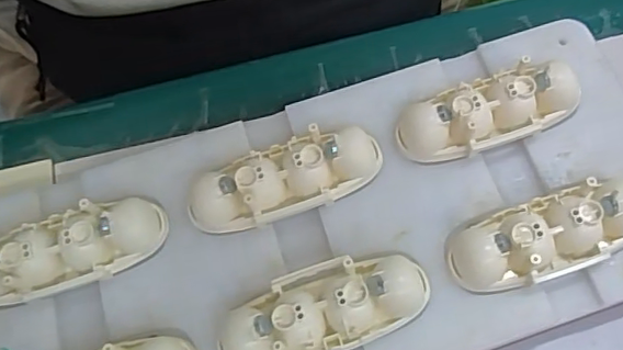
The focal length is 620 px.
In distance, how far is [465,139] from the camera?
0.200 metres

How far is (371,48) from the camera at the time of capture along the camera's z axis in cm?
25.3

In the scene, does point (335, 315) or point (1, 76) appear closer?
point (335, 315)

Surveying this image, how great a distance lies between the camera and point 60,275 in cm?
20.6

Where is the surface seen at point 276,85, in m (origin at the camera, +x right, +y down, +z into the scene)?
(-0.013, -0.036, 0.248)

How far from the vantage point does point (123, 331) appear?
0.199 metres

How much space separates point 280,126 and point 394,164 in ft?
0.141

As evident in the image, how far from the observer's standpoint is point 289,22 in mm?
303

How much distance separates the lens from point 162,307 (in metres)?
0.201

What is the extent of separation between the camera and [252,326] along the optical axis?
7.08 inches

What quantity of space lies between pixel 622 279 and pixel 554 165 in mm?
42

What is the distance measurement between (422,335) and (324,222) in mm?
48

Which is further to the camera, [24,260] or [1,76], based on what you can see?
[1,76]

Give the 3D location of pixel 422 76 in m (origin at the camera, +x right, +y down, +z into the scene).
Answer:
(0.040, -0.035, 0.219)

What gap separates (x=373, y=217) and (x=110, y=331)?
89mm

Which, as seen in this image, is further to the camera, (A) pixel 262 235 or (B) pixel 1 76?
(B) pixel 1 76

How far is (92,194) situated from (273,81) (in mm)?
80

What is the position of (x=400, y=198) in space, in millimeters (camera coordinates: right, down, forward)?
(30, 8, 205)

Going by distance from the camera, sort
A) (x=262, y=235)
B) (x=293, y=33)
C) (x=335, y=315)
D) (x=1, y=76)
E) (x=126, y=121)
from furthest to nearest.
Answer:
(x=1, y=76)
(x=293, y=33)
(x=126, y=121)
(x=262, y=235)
(x=335, y=315)

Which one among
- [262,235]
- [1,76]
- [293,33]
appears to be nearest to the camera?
[262,235]

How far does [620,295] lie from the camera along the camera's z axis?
0.186 meters

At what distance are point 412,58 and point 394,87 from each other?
0.033 m

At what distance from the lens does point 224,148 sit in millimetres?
218
